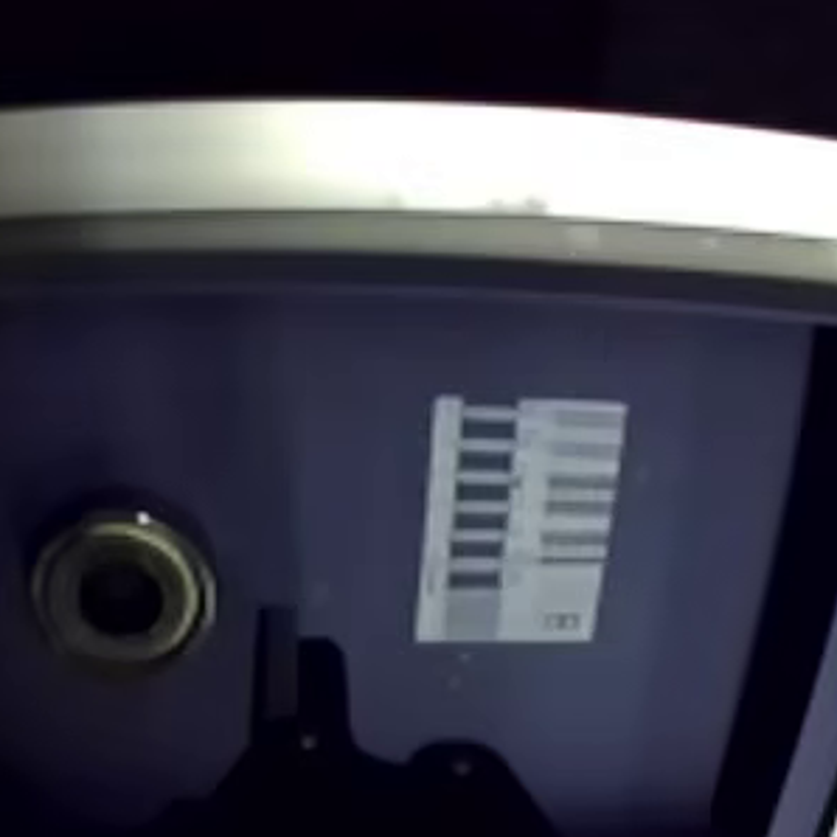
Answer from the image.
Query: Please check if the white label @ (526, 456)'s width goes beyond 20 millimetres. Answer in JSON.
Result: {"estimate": true}
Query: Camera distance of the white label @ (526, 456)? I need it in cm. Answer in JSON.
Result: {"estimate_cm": 19.3}
